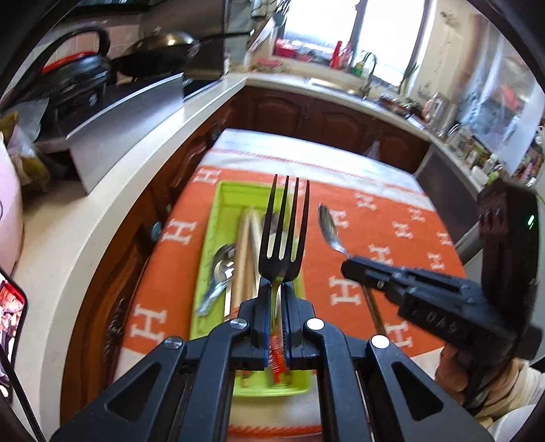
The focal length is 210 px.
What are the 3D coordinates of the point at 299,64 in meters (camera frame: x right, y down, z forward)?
(0.199, -1.162, 1.113)

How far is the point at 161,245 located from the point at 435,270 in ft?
1.735

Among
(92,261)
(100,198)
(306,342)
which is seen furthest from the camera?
(100,198)

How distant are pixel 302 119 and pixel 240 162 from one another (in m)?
0.682

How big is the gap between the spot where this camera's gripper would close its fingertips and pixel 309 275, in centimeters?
18.2

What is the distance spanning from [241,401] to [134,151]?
39.0cm

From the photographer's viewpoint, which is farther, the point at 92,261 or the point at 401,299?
the point at 92,261

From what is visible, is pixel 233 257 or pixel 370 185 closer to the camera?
pixel 233 257

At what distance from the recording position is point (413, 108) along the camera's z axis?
104.2 centimetres

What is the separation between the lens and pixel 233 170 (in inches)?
17.10

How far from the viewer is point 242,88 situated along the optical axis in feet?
2.751

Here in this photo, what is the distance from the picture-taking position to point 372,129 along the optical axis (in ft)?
3.080

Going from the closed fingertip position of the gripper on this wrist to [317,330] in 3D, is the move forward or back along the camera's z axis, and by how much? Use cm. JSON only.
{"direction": "back", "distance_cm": 5.6}

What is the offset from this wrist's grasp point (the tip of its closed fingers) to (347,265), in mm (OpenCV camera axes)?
(64, -6, 35)

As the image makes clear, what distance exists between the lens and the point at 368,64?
1.045m

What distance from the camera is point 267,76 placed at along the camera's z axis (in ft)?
2.954

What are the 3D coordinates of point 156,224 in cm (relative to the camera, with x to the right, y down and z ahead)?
(-23.0, -1.3, 37.7)

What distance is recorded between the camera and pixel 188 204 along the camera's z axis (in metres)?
0.349

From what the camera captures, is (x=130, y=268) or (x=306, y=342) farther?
(x=130, y=268)

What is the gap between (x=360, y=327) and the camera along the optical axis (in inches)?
10.07

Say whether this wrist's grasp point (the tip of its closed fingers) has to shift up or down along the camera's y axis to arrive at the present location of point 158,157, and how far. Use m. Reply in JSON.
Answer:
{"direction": "up", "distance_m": 0.156}

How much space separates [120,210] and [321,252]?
0.304 metres

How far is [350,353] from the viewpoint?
64mm

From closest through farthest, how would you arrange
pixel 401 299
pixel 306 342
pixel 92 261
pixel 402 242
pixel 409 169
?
pixel 306 342, pixel 401 299, pixel 92 261, pixel 402 242, pixel 409 169

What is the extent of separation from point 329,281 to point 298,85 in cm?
93.8

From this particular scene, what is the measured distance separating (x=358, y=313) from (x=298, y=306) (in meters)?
0.225

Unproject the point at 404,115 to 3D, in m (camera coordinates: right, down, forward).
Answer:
(0.849, -0.740, 0.983)
